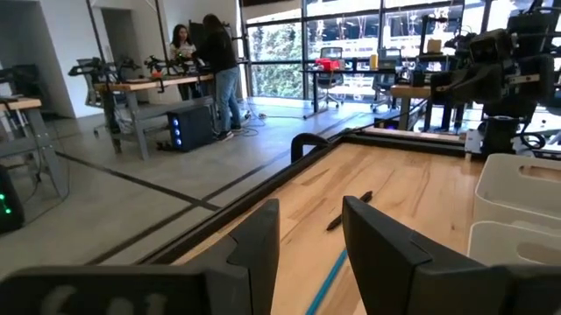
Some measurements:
pixel [302, 70] range from camera: 4.9 m
viewer distance to pixel [304, 228]: 0.4 m
more remote of pixel [138, 117] and pixel [233, 177]: pixel [138, 117]
distance from camera to pixel [526, 161]: 0.4 m
measured depth of pixel [95, 150]: 3.9 m
sensor-to-pixel [338, 40] distance: 4.5 m
